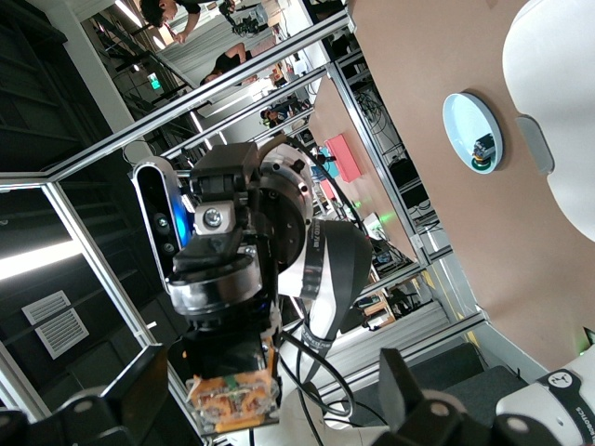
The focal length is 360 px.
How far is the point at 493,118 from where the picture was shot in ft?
2.19

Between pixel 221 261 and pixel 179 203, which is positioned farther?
pixel 179 203

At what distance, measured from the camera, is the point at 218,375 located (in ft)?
0.65

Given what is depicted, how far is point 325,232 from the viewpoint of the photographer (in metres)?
0.44

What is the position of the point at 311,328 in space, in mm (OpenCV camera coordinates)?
(16, 139, 481)

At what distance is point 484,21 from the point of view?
578 mm

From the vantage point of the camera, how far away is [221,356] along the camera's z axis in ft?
0.64

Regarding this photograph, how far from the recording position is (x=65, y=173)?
122.4 centimetres

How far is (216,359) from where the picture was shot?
19.7cm

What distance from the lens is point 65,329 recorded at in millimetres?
3472

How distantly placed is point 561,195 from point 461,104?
1.478 ft

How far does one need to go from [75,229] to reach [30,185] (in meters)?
0.19

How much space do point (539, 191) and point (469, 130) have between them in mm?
202

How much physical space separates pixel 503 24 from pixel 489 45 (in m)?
0.05

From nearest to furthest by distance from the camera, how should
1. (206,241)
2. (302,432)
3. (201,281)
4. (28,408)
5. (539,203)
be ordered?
1. (201,281)
2. (206,241)
3. (302,432)
4. (539,203)
5. (28,408)

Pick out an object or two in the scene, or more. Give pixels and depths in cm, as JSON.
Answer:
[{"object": "switch", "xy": [231, 395], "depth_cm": 19.8}]

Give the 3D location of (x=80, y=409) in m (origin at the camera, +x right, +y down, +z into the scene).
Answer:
(-0.063, 0.053, 0.102)

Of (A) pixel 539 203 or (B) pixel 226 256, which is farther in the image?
(A) pixel 539 203
